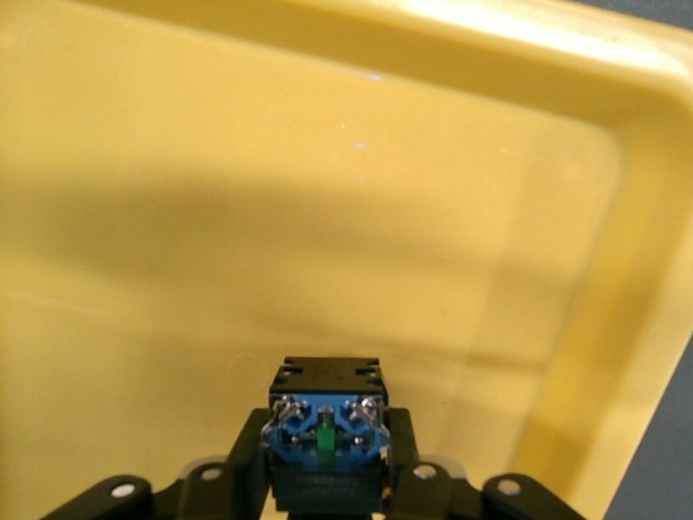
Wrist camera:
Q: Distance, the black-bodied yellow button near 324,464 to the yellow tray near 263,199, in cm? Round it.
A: 9 centimeters
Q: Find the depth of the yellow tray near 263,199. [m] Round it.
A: 0.16 meters
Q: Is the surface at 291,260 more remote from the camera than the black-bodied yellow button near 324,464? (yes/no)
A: Yes
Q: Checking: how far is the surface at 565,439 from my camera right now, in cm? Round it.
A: 16 centimeters
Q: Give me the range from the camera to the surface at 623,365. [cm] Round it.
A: 14 centimeters
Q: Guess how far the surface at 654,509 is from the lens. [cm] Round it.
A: 19 centimeters
